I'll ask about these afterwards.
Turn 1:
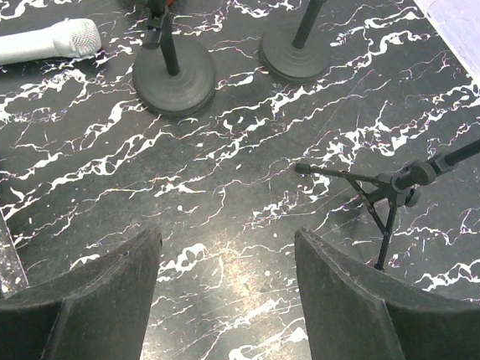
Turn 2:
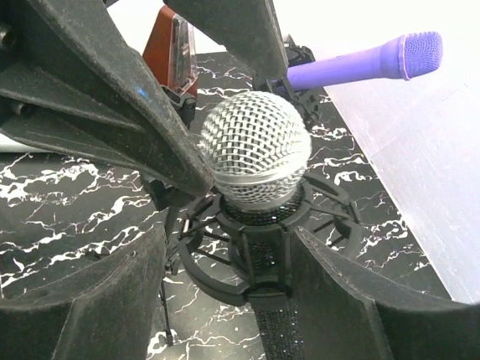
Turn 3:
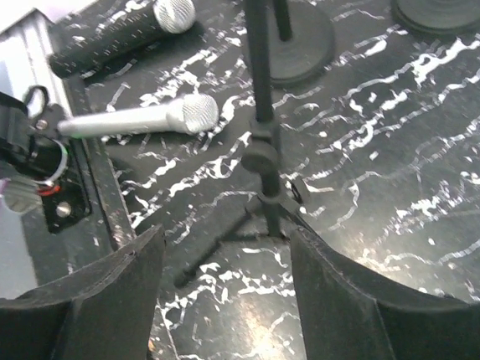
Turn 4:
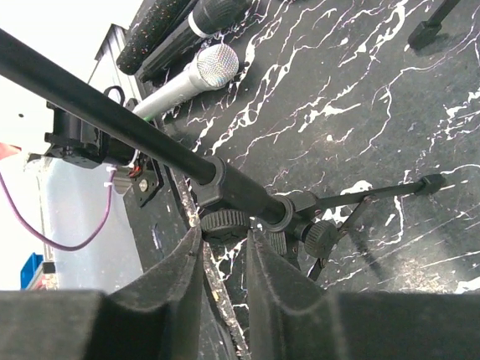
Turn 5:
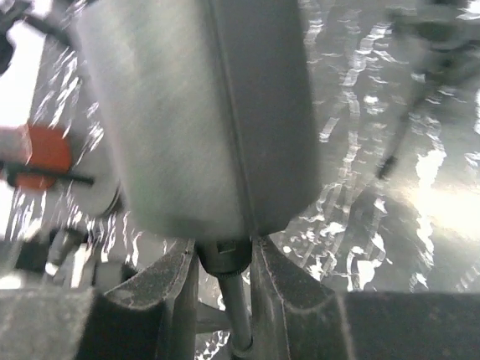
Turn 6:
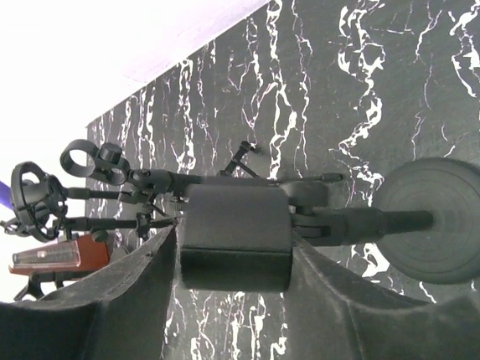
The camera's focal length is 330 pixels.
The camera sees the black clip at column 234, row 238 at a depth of 0.12m.
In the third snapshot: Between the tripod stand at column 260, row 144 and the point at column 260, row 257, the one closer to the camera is the tripod stand at column 260, row 144.
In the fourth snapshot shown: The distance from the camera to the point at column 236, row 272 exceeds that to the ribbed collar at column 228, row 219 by 0.23m.
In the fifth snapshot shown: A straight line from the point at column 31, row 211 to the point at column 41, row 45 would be 0.38m long.
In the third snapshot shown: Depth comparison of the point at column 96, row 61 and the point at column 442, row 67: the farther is the point at column 96, row 61.
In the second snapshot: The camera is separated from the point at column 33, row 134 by 0.12m.
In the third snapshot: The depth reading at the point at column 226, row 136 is 0.41m.
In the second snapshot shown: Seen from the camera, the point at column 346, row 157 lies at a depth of 0.72m.
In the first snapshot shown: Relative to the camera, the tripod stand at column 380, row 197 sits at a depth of 0.40m.
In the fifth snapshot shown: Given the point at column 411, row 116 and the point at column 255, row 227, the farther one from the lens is the point at column 411, row 116.
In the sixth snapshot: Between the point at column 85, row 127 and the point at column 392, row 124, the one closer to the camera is the point at column 392, row 124.
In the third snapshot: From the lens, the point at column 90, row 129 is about 0.44m away.
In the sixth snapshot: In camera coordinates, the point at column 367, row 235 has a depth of 0.23m.
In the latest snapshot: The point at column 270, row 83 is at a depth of 0.46m.
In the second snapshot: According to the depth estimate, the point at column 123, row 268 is 0.09m from the camera.
